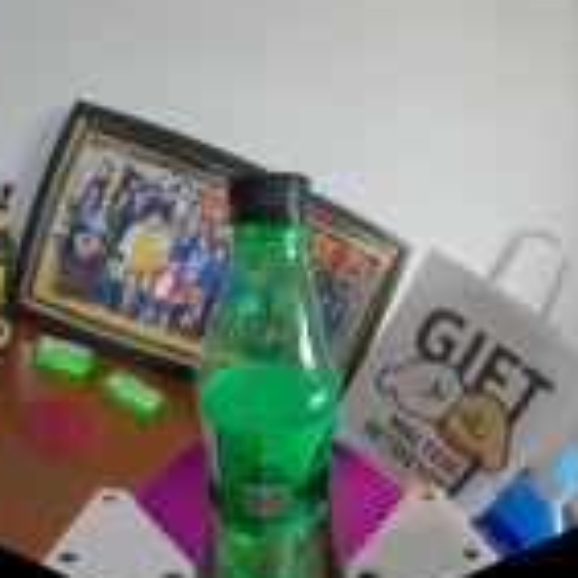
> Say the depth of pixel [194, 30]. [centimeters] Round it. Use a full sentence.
Measured from the camera, pixel [194, 30] is 48 cm away.
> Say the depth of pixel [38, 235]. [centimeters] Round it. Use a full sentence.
Measured from the camera, pixel [38, 235] is 44 cm away.
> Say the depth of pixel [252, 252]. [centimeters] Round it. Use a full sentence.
Measured from the camera, pixel [252, 252] is 10 cm away.
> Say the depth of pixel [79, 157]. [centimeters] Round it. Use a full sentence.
Measured from the camera, pixel [79, 157] is 45 cm away.
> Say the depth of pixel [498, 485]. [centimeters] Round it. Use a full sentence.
Measured from the camera, pixel [498, 485] is 38 cm away.
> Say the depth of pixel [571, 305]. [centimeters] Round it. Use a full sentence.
Measured from the camera, pixel [571, 305] is 95 cm away.
